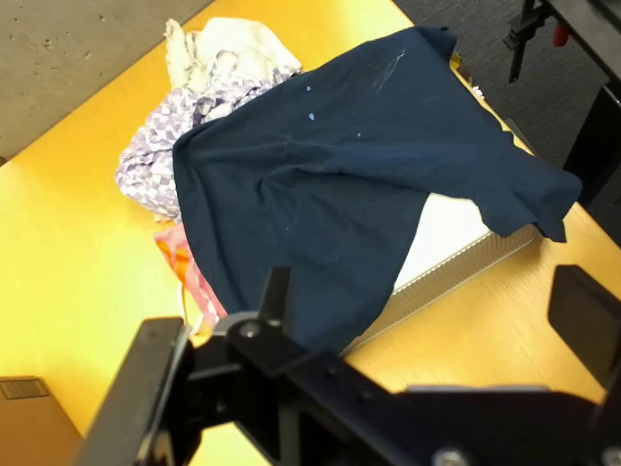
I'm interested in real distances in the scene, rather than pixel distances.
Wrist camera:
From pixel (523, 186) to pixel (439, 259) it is 11 centimeters.
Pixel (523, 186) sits 47 centimeters from the camera.
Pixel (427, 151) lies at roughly 51 centimeters from the camera.
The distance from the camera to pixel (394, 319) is 61 centimeters.
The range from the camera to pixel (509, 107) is 144 centimeters.
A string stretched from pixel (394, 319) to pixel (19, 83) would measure 76 centimeters.
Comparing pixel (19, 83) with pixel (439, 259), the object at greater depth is pixel (19, 83).
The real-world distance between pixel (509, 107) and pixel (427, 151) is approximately 109 centimeters.
